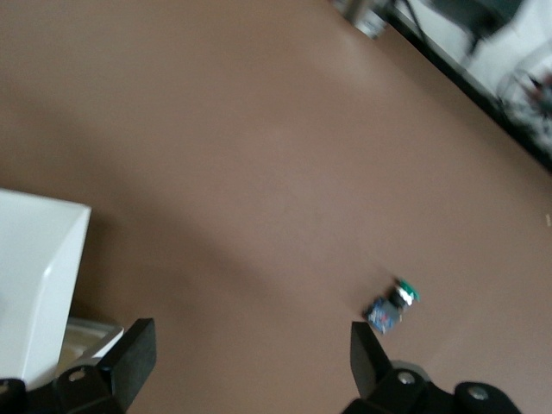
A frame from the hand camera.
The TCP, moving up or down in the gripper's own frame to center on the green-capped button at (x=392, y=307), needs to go 0.117 m down.
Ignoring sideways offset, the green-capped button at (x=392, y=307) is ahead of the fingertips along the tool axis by 0.297 m.
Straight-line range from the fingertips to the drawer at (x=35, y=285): 0.288 m.
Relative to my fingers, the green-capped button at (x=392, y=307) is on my right.
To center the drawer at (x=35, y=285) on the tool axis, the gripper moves 0.231 m left and 0.037 m down.
